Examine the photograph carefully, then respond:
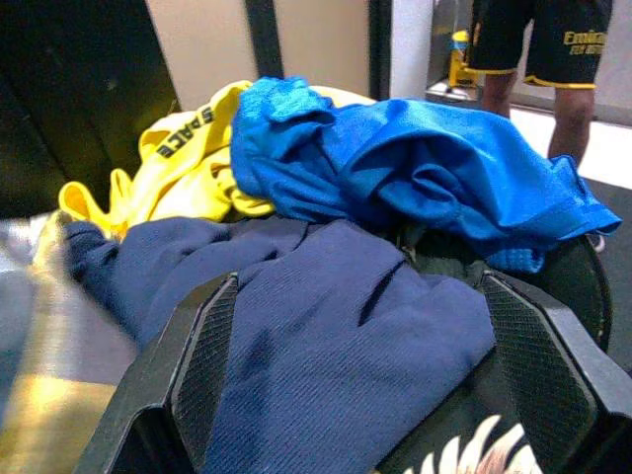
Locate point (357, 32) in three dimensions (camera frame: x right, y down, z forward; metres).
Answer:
(0.099, -0.467, 0.927)

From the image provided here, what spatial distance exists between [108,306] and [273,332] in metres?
0.079

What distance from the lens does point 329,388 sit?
12.9cm

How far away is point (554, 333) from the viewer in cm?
7.9

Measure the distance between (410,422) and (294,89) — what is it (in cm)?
26.2

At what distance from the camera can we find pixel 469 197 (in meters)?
0.266

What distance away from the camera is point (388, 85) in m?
1.008

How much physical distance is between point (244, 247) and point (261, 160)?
11.5cm

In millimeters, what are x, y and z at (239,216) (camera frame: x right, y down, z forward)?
(-67, -14, 356)

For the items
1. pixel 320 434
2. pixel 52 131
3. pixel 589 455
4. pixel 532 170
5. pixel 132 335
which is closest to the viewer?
pixel 589 455

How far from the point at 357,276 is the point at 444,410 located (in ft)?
0.220

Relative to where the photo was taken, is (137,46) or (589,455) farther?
(137,46)

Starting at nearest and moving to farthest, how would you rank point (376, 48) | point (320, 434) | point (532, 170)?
1. point (320, 434)
2. point (532, 170)
3. point (376, 48)

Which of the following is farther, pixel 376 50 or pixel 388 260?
pixel 376 50

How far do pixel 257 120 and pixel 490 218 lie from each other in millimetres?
178

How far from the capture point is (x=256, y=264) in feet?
0.605

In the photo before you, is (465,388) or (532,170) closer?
(465,388)

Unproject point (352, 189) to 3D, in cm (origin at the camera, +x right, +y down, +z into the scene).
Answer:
(2.4, -2.9, 26.7)

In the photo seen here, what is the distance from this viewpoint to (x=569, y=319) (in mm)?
81

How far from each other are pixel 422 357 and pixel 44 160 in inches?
13.20

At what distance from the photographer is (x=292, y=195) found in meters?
0.291

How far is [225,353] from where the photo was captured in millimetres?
97

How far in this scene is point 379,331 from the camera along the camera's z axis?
0.153m
